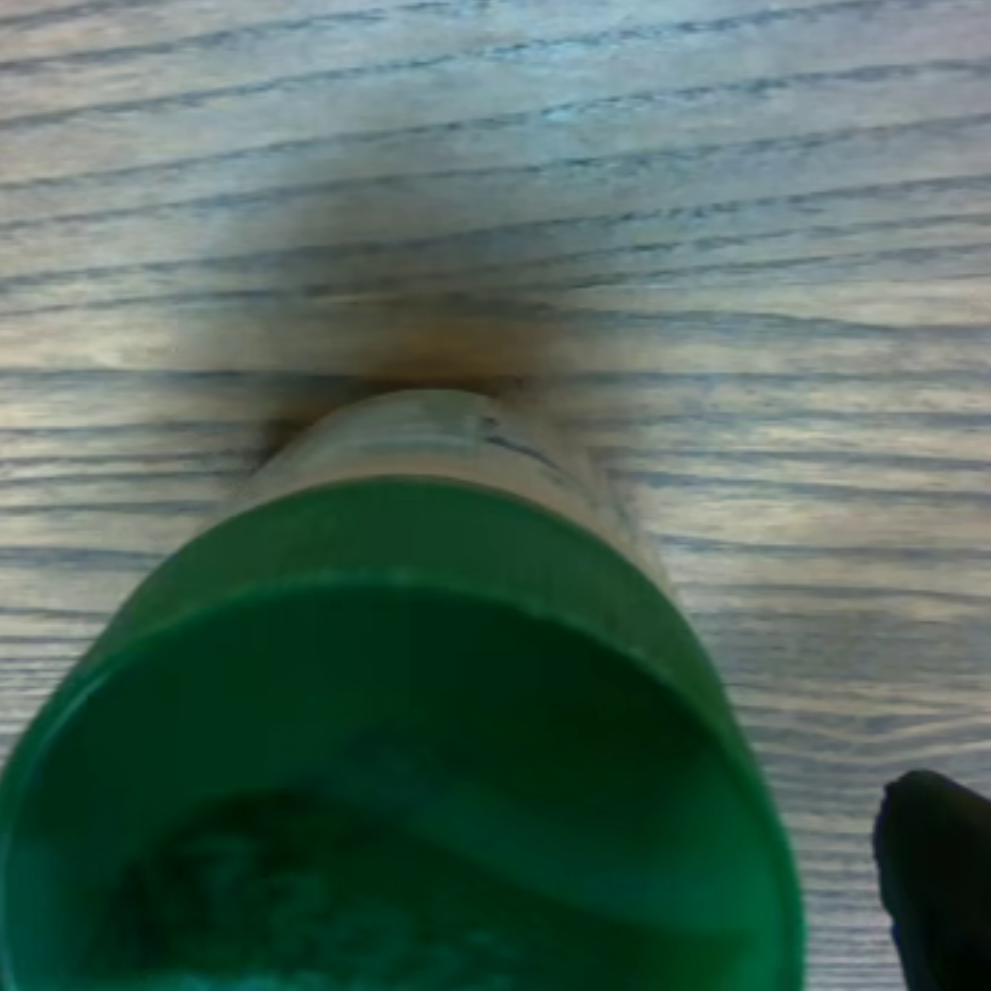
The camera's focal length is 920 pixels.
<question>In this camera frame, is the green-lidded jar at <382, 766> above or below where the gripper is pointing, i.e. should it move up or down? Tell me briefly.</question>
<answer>Go up.</answer>
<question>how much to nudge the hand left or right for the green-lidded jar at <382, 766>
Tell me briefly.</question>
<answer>About 0.4 centimeters to the left.</answer>
